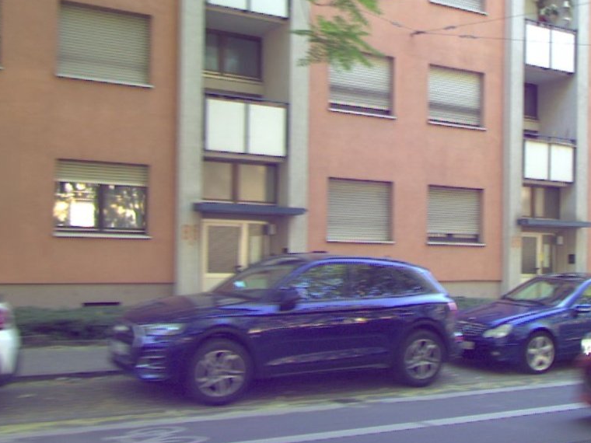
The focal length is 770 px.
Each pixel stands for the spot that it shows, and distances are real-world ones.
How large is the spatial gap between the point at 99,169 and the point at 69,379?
6555 millimetres

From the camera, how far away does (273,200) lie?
16.3 meters

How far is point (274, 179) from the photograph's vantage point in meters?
17.1

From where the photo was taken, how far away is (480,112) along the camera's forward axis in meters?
19.6

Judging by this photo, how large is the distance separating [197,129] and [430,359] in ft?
25.6

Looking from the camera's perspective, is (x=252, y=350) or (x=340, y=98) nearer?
(x=252, y=350)

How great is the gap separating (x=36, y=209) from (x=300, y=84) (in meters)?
6.09

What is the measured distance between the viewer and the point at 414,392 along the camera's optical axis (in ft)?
29.5

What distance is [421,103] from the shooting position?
1872 cm

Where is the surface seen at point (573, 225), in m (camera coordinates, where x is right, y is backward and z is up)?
(7.67, -20.74, -0.11)

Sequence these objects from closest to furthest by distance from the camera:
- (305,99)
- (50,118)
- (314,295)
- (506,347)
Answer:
(314,295), (506,347), (50,118), (305,99)

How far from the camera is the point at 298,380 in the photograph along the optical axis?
9.66m

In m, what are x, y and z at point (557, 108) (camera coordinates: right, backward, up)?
(7.35, -21.27, 3.04)

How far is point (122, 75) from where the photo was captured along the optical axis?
1556 cm

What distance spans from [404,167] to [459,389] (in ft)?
32.6

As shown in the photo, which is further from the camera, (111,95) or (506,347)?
(111,95)

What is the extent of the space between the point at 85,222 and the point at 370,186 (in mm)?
6636

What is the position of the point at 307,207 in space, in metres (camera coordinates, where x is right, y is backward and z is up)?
(0.29, -17.17, 0.29)

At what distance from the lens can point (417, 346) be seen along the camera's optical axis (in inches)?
389

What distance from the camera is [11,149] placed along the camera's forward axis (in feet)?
47.2

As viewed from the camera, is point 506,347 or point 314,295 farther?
point 506,347

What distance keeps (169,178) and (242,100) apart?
222 cm

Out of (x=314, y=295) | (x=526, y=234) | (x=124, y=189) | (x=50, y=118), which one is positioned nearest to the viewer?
(x=314, y=295)
